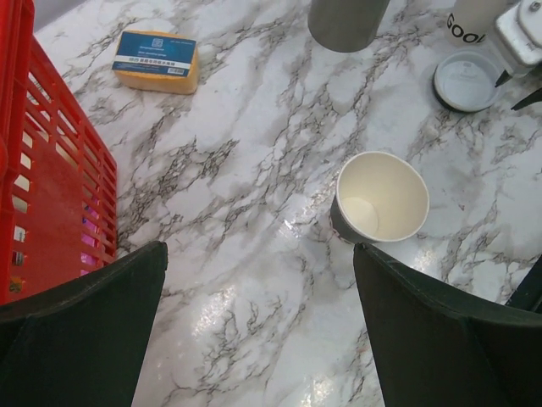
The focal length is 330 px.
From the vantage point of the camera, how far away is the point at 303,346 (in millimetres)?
373

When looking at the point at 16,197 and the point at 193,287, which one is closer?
the point at 16,197

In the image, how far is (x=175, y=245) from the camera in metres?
0.400

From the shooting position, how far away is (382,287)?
113 mm

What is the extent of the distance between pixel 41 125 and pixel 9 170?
0.234ft

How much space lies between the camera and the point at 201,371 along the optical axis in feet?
1.191

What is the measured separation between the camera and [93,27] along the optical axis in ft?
1.583

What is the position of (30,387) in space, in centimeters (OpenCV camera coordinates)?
(-5.0, 3.7, 6.8)

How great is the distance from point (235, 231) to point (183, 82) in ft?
0.672

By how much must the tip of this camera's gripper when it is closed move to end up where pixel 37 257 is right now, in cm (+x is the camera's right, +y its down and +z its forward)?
(-15.1, 1.4, 7.0)

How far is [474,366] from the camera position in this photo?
0.062 metres

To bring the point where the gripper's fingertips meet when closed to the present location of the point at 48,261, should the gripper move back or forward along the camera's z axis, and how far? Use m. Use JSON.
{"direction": "forward", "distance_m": 0.082}

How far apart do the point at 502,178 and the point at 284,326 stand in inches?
13.61

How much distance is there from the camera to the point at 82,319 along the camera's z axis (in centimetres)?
8.4

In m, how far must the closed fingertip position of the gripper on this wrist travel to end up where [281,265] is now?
0.254

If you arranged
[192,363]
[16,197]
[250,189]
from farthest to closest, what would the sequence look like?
[250,189] > [192,363] > [16,197]

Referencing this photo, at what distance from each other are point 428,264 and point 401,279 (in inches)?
13.56

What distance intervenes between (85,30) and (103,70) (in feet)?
0.257

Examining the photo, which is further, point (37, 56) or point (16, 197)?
point (37, 56)

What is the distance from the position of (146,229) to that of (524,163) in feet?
1.653

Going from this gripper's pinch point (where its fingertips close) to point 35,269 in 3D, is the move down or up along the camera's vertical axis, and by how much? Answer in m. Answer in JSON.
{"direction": "down", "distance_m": 0.021}

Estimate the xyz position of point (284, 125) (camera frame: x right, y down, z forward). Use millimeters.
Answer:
(15, -110, 448)

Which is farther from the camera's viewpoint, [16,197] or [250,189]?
[250,189]

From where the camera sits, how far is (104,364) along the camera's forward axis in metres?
0.095

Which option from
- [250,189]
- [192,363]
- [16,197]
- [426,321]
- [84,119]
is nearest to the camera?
[426,321]

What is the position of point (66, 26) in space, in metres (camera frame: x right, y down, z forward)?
(-0.304, -0.265, 0.481)

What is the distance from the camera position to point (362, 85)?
18.49 inches
